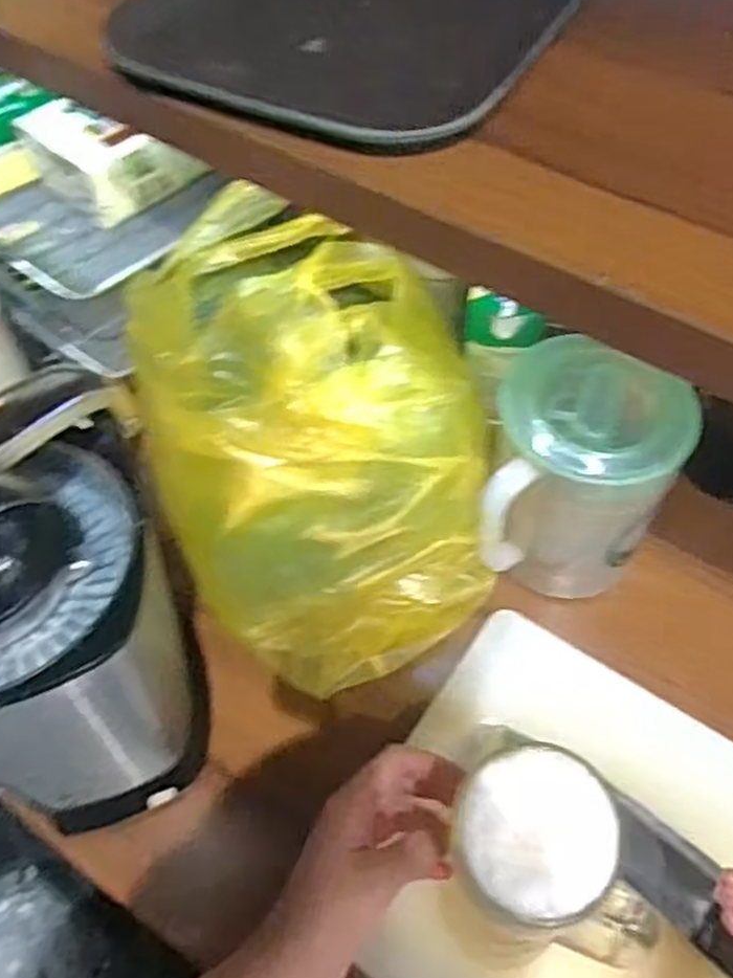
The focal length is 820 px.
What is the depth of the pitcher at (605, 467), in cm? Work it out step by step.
Edge pixels: (631, 355), (517, 582)
True span ≈ 19.2 cm
Span in pixels = √((631 - 517)² + (582 - 355)²) = 254 px
Depth = focal length × true span / span in pixels = 820 × 19.2 / 254 = 62.0 cm
